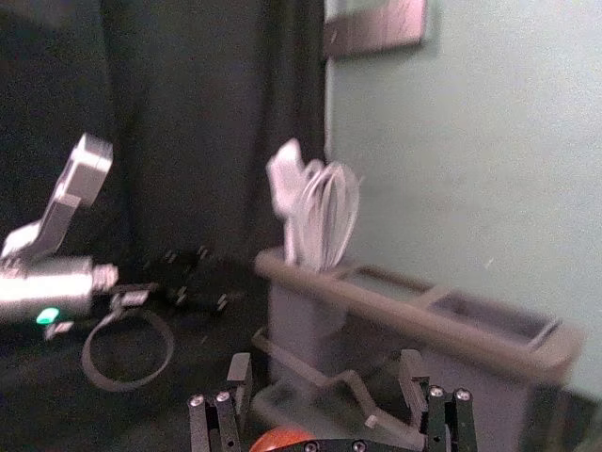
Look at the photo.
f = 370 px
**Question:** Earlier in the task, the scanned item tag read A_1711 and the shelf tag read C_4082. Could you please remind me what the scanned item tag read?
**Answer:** A_1711

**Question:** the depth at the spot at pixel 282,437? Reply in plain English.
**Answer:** Roughly 29.9 cm.

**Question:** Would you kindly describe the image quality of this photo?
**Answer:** The photo is somewhat blurry and grainy, with soft focus on the background.

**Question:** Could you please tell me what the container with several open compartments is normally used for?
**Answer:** Holding and organizing items

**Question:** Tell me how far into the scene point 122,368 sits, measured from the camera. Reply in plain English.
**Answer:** Roughly 42.4 cm from the viewpoint.

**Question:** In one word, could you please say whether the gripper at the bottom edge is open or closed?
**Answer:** Open

